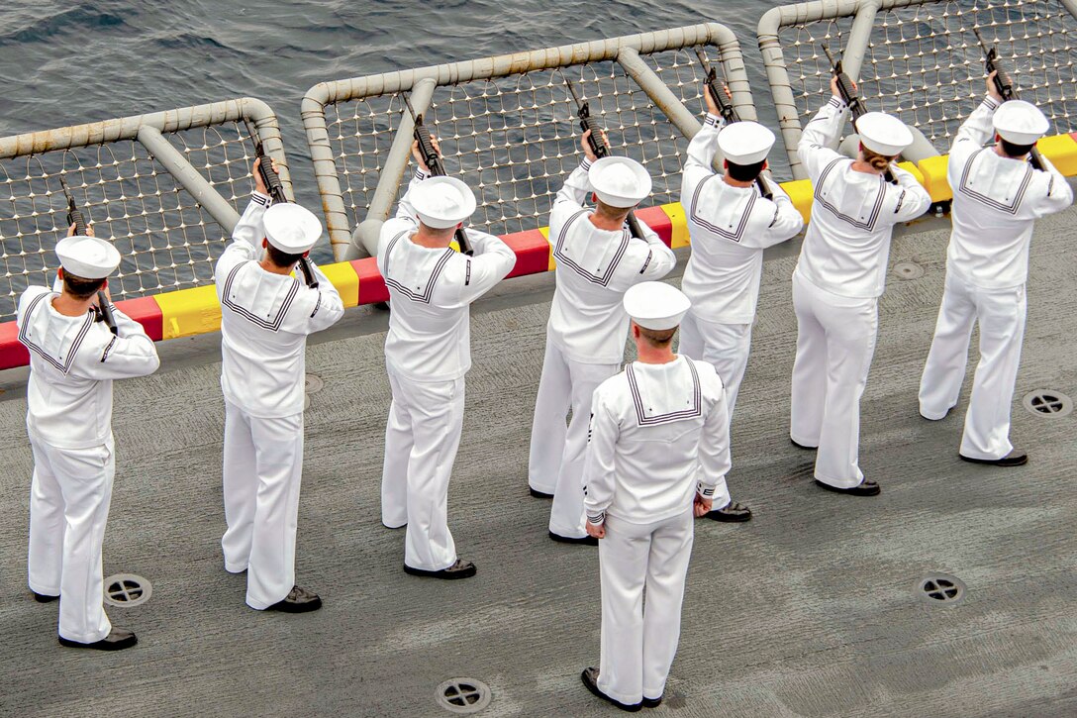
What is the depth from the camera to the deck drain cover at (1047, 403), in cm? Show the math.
Opposite edges: (1022, 400), (1073, 407)
Real size across the view ≈ 25.6 cm
Apparent size = √((1073 − 1022)² + (407 − 400)²) = 51 px
Focal length ≈ 3180 px
Distance from the camera = focal length × real size / apparent size = 3180 × 25.6 / 51 = 1596.2 cm
